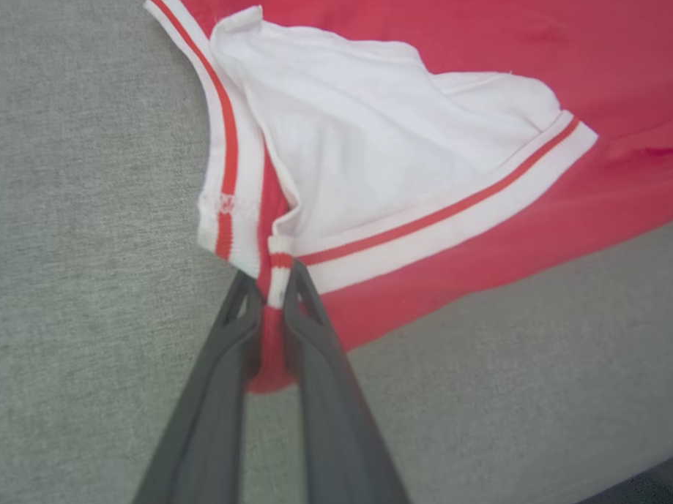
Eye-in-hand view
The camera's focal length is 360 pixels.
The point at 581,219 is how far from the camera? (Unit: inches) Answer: Roughly 7.2 in.
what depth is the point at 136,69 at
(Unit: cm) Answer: It's about 15.5 cm away.
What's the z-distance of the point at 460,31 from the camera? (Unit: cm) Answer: Its depth is about 19.8 cm.
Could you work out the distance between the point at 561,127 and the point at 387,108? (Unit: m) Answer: They're about 0.089 m apart.
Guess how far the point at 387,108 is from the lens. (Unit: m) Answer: I'd say 0.162 m.
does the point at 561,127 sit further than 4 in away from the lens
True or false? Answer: true
